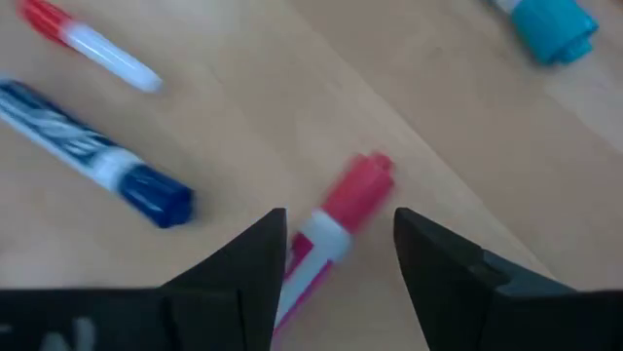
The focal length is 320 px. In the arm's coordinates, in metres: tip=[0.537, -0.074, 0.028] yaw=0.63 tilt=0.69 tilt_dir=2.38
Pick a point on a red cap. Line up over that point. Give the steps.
Red cap: at (348, 199)
Where the gripper would land: (341, 232)
Error right in the image ≈ 0.002 m
Error up in the image ≈ 0.012 m
Image right, in the arm's axes = (cos(yaw), sin(yaw)) = (cos(0.63), sin(0.63)) = (0.808, 0.589)
Image up, in the arm's axes = (-sin(yaw), cos(yaw)) = (-0.589, 0.808)
Move = error right × image right + error up × image up = 0.002 × (0.808, 0.589) + 0.012 × (-0.589, 0.808) = (-0.005, 0.011) m
Target = tip + move = (0.537, -0.074) + (-0.005, 0.011) = (0.532, -0.063) m
Length of the move = √((-0.005)² + 0.011²) = 0.012 m
Lined up to begin with (within 0.02 m)? 0.012 < 0.02, so yes
